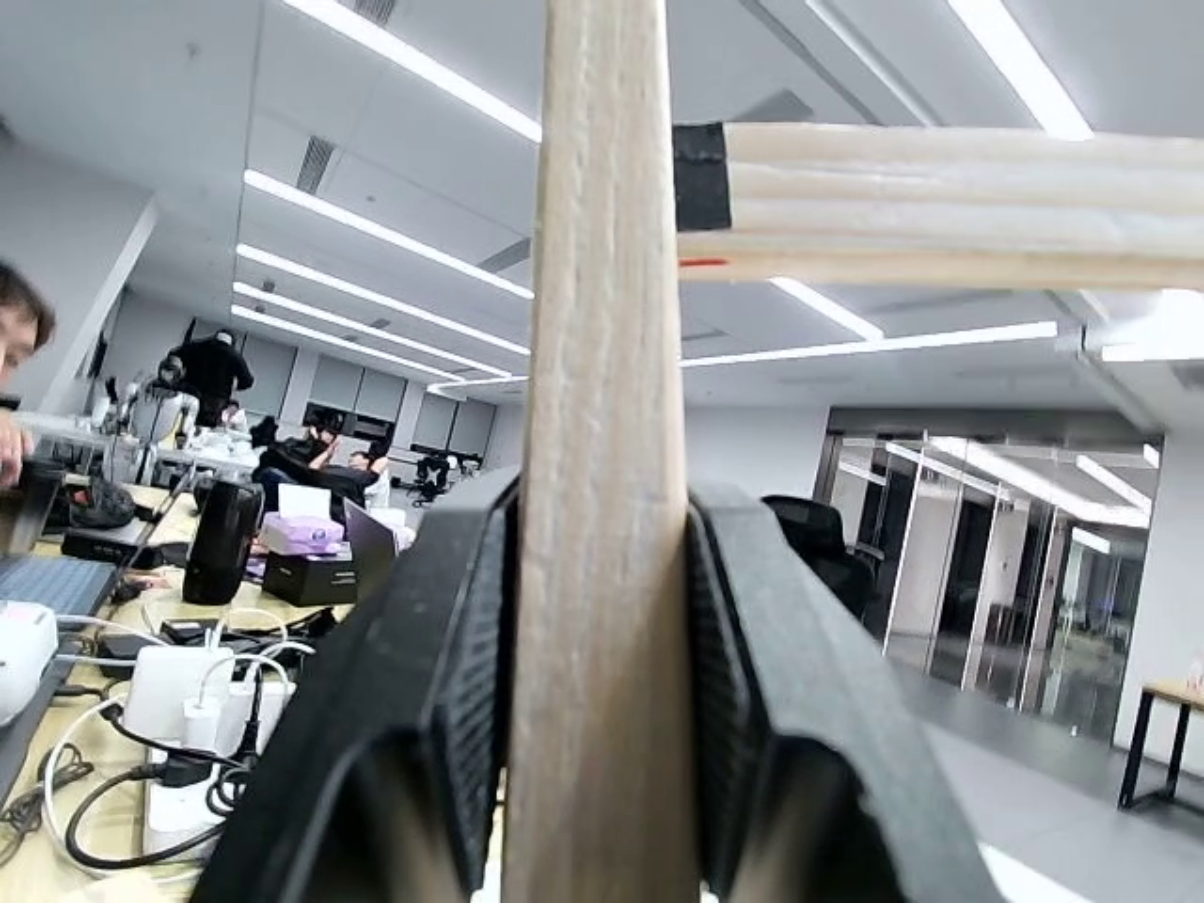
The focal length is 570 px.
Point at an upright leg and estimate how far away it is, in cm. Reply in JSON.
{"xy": [602, 473], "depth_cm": 8.0}
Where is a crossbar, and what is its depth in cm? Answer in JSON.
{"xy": [941, 205], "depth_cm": 13.0}
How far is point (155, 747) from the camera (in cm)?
47.7
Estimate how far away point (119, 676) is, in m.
0.663
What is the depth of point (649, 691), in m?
0.071
